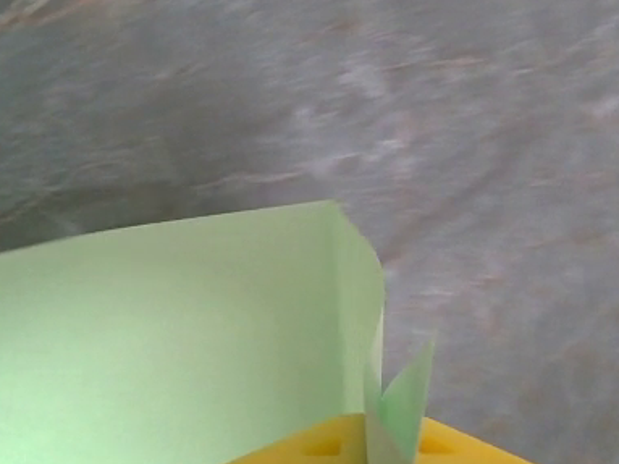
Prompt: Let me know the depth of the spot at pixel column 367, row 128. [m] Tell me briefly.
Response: Maybe 0.163 meters.

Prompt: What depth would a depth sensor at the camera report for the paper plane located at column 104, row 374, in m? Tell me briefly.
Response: 0.133 meters.

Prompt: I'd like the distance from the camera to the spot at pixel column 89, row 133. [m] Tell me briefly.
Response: The camera is 0.119 meters from the spot at pixel column 89, row 133.

